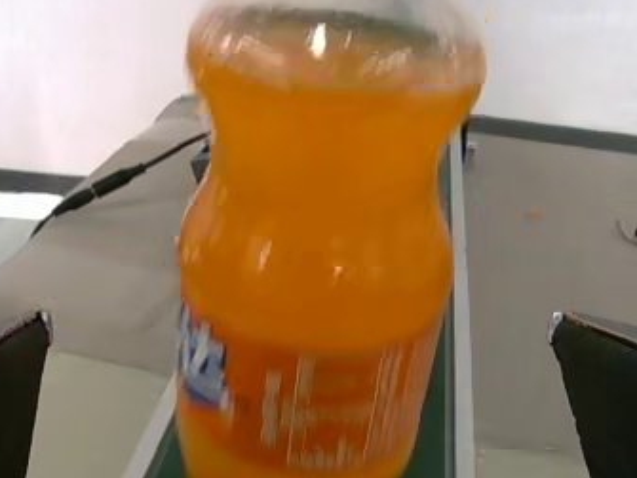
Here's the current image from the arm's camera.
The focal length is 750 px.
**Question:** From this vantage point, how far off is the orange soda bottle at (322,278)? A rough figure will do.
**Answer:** 6 inches

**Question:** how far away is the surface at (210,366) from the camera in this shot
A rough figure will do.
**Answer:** 7 inches

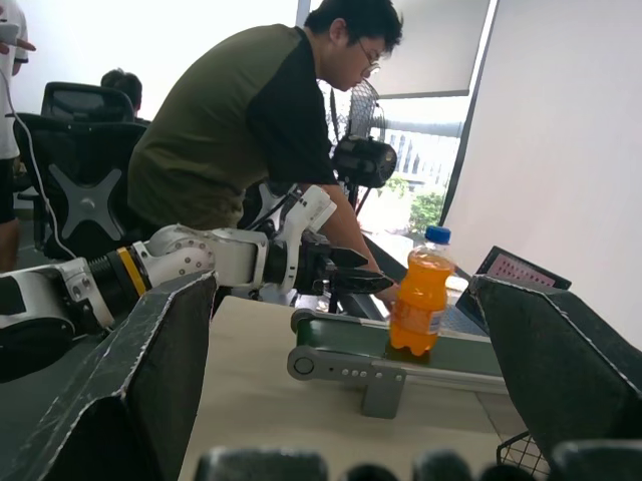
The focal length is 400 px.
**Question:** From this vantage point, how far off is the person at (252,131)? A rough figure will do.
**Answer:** 35 inches

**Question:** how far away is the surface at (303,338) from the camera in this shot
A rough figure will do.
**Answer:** 18 inches

